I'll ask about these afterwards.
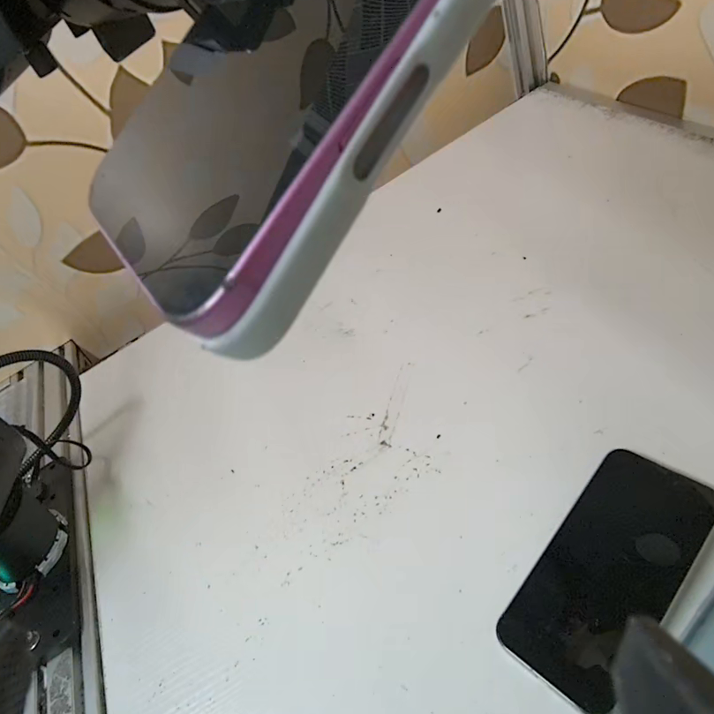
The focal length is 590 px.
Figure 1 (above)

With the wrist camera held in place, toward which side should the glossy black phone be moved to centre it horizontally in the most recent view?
left
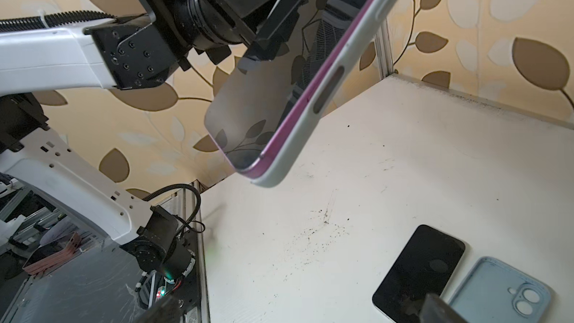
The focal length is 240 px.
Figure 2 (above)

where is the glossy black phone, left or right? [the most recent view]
right
